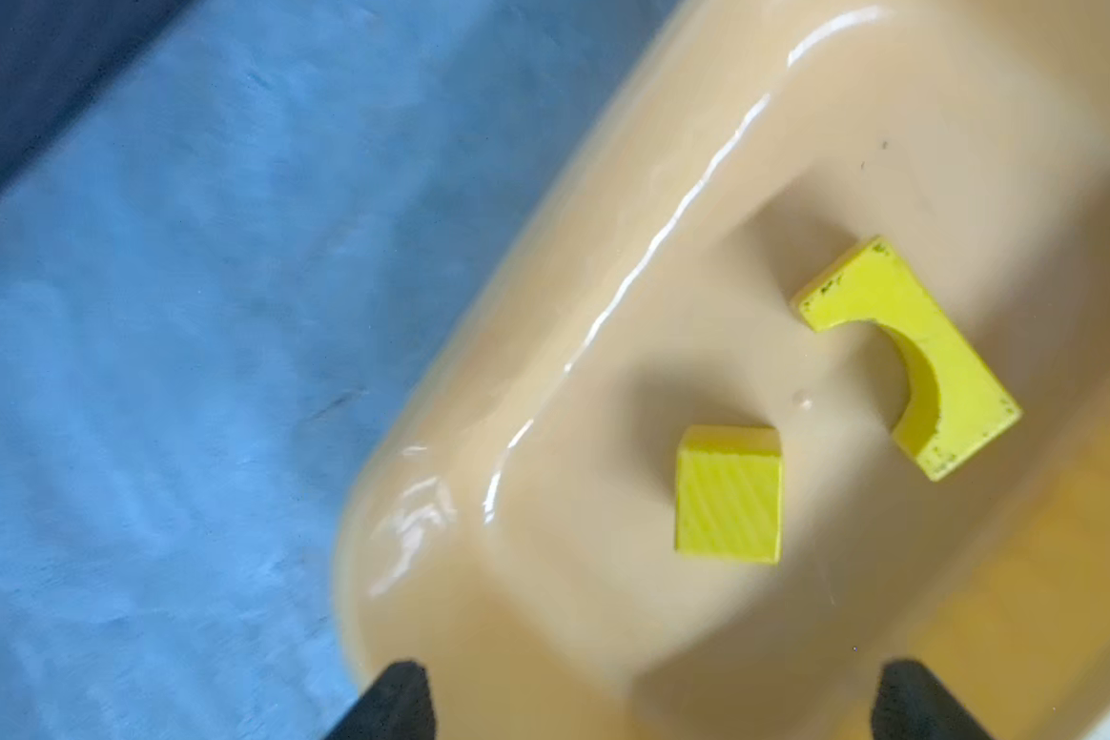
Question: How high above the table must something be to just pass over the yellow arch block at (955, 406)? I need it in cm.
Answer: Its top is 3.1 centimeters up.

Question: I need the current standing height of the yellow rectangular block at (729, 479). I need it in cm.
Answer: Its top is 3.5 centimeters up.

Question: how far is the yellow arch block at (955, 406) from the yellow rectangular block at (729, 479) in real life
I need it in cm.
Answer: Estimated: 6.3 centimeters.

